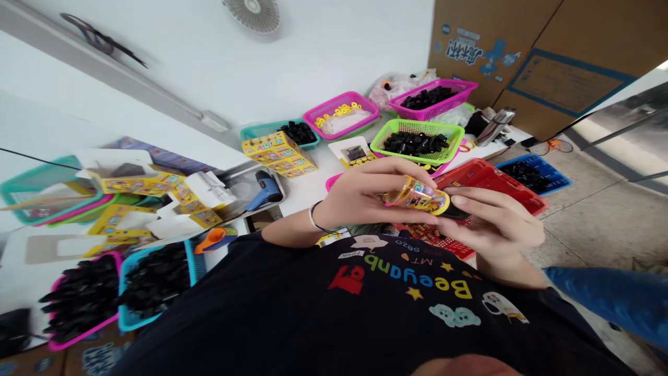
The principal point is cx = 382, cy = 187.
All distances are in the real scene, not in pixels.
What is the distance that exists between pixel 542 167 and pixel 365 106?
4.547 feet

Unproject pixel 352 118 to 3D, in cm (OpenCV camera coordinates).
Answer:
(-15.8, -48.4, 87.6)

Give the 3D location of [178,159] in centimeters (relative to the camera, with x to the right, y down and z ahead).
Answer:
(-100.1, -18.5, 81.4)

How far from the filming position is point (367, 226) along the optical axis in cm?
122.4

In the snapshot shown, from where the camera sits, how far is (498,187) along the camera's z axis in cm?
79.7

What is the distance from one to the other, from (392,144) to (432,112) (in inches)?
10.16

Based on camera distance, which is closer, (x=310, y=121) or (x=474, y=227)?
(x=474, y=227)

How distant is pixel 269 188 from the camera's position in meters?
0.791

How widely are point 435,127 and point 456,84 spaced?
0.324 m

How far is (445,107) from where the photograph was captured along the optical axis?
0.741 m

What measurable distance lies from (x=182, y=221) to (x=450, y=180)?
1.419 meters

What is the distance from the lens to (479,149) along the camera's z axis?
829 millimetres

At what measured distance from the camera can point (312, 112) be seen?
2.914ft

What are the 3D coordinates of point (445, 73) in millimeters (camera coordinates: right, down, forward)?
(336, -804, 878)

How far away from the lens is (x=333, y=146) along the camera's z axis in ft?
2.361

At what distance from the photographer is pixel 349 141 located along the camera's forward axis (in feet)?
2.316

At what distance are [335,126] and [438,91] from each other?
558 mm

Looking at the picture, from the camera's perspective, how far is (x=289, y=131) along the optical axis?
0.923 meters

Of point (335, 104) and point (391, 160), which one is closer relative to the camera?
point (391, 160)

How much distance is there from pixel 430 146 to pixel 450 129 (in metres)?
0.141
